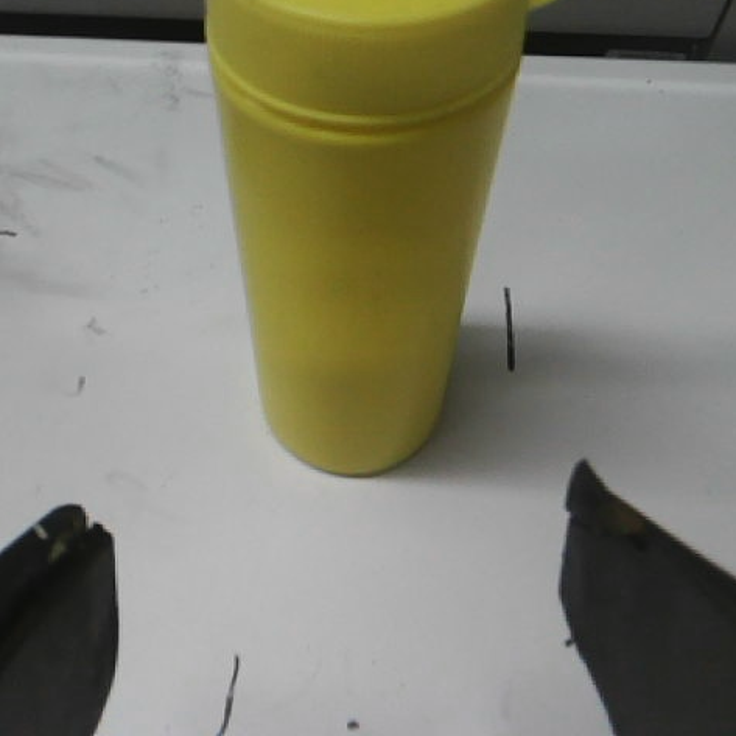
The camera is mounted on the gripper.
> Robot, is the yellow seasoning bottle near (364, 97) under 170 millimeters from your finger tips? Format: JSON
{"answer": true}
